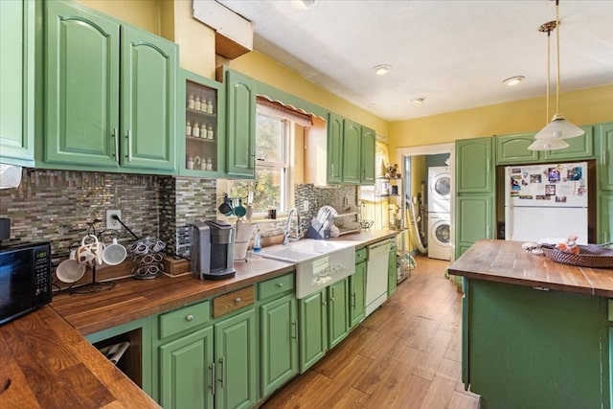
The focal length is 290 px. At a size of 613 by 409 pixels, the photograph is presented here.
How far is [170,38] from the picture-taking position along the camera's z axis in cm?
169

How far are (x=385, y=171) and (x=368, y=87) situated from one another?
1535 mm

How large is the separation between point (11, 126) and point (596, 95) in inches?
195

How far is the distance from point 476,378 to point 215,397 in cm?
147

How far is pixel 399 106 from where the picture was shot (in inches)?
158

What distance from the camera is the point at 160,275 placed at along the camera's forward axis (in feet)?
5.28

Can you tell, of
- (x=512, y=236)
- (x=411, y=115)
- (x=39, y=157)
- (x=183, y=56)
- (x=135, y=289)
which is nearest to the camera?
(x=39, y=157)

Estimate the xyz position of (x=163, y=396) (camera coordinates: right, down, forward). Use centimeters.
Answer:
(-61, 82, 123)

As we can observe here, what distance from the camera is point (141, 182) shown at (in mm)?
1707

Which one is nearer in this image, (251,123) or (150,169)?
(150,169)

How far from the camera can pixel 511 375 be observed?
5.23 ft

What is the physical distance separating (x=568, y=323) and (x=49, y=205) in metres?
2.64

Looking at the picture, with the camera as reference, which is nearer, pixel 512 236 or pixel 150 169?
pixel 150 169

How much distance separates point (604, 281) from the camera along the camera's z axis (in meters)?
1.42

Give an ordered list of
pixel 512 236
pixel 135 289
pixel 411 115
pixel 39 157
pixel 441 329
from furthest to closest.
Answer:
pixel 411 115 > pixel 512 236 > pixel 441 329 > pixel 135 289 > pixel 39 157

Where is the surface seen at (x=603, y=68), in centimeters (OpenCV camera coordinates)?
(289, -132, 279)

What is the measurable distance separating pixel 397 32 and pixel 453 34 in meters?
0.43

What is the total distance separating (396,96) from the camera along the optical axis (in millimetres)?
3594

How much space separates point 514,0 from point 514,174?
2.13 metres

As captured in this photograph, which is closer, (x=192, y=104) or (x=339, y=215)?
(x=192, y=104)

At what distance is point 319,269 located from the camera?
2.07 m

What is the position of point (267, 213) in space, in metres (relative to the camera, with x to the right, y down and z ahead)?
(-0.36, 0.08, 2.63)

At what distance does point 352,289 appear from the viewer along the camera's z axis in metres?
2.54
